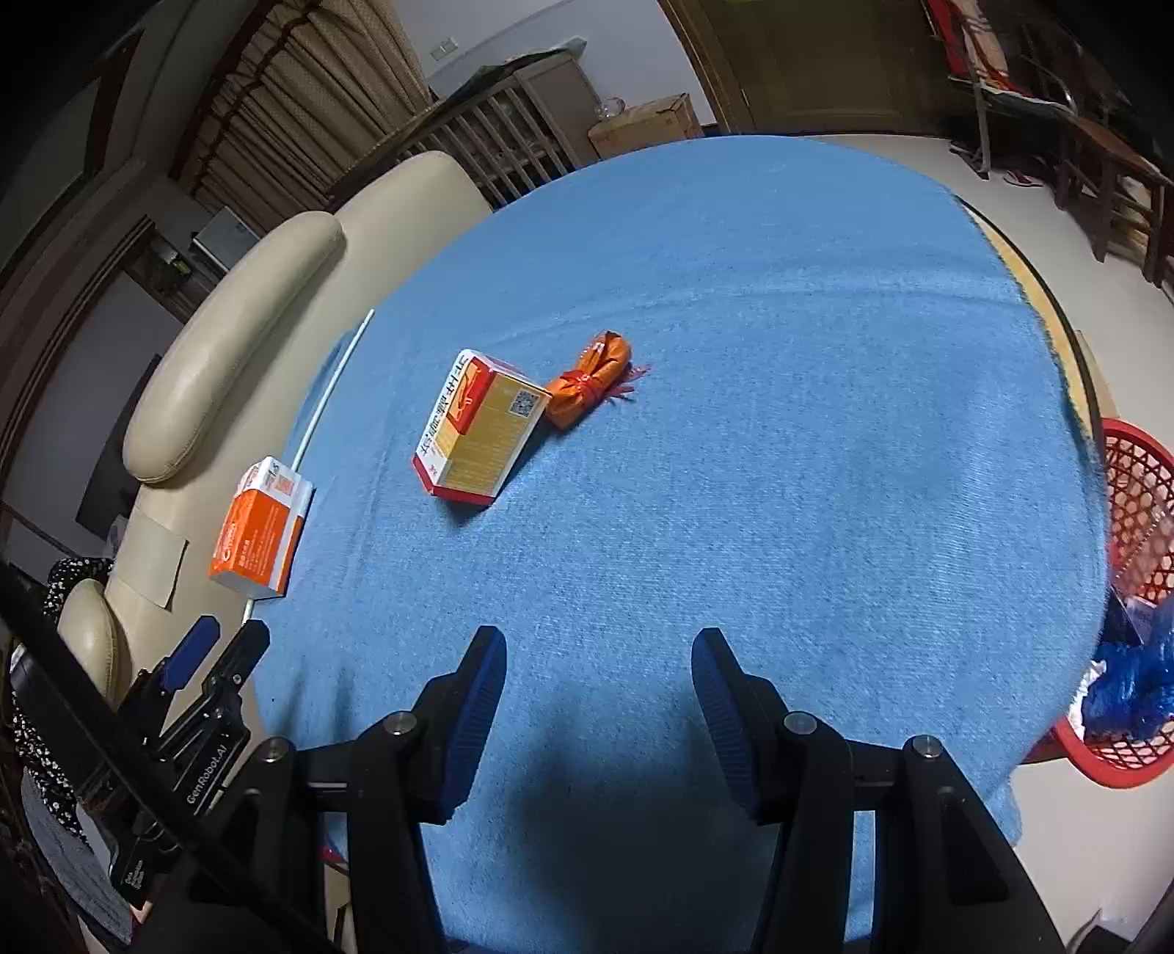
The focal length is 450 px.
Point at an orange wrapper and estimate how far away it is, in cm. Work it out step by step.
Pixel: (591, 379)
Opposite edges: (548, 422), (629, 344)
Apparent size = sqrt((629 - 548)^2 + (422 - 344)^2) = 112 px
True size: about 7.0 cm
Depth = focal length * true size / apparent size = 450 * 7.0 / 112 = 28.1 cm
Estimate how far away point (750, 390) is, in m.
0.238
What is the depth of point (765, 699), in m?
0.084
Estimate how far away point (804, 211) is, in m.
0.293
